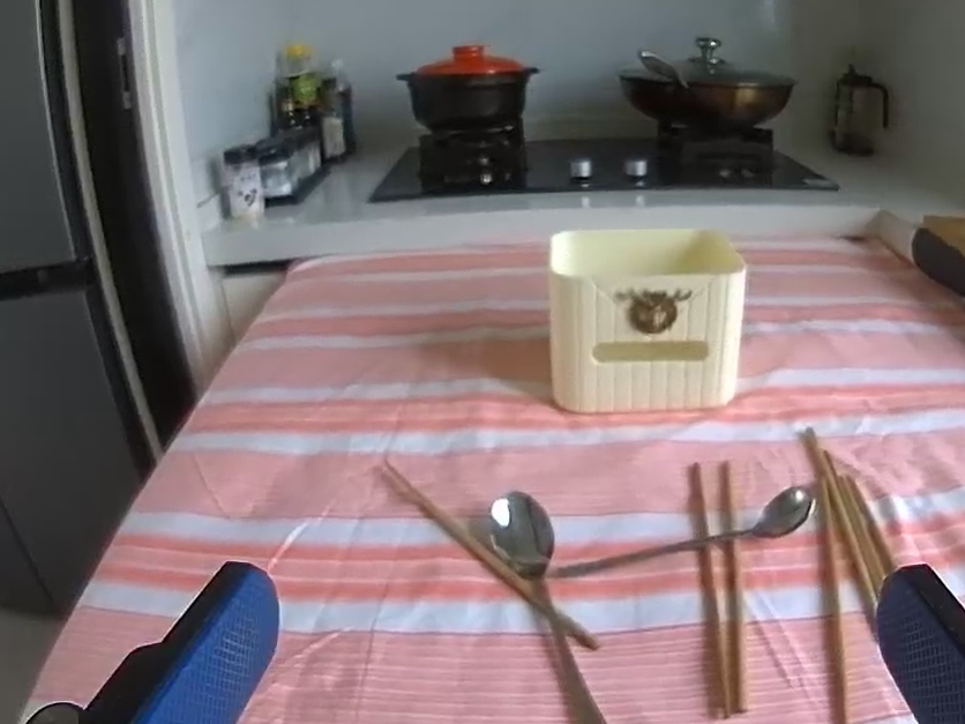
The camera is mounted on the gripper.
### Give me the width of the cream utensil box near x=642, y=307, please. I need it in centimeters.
15.7 cm

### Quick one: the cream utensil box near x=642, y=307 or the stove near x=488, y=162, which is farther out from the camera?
the stove

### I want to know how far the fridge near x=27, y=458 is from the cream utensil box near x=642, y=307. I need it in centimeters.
118.6 cm

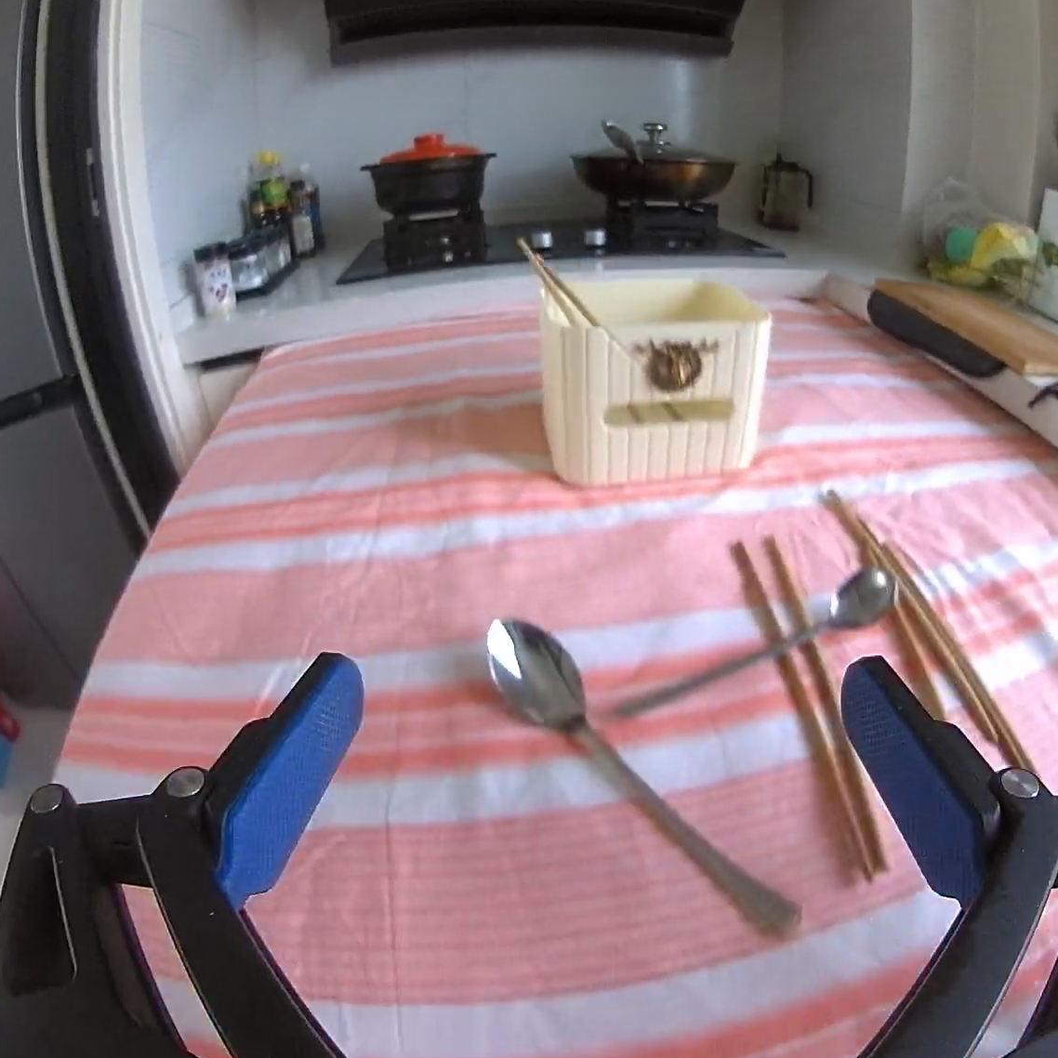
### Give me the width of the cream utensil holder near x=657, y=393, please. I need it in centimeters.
16.0 cm

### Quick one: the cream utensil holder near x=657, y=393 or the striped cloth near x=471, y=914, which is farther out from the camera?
the cream utensil holder

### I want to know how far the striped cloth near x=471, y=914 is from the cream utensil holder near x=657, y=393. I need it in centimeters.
33.3 cm

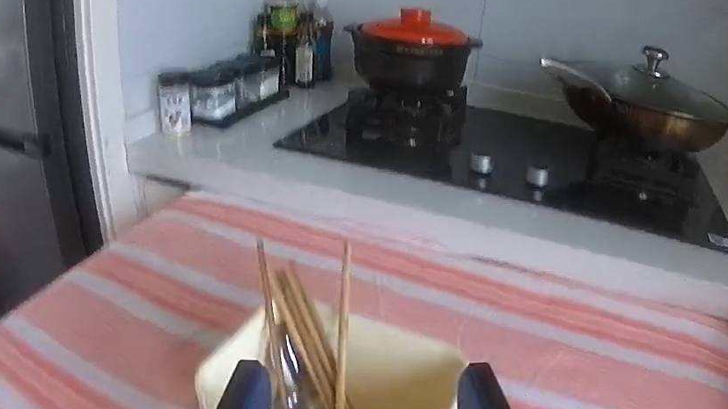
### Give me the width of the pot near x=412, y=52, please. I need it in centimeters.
20.6 cm

